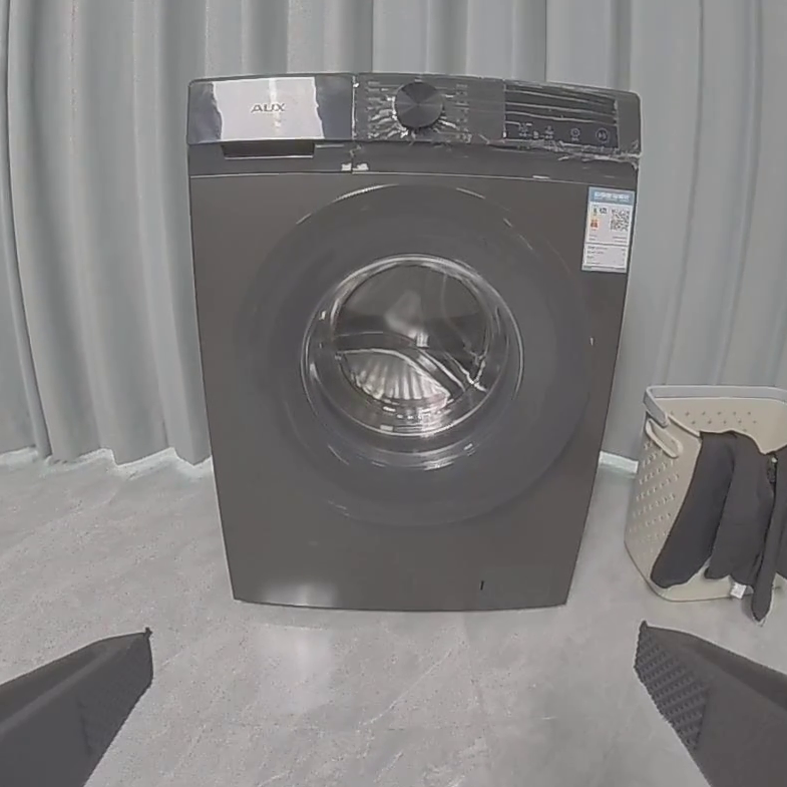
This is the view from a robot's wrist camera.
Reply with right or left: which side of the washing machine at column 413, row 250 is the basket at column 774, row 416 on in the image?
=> right
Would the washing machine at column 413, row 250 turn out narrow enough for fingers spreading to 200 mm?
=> no
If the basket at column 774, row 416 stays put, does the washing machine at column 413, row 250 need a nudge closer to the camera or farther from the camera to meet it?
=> farther
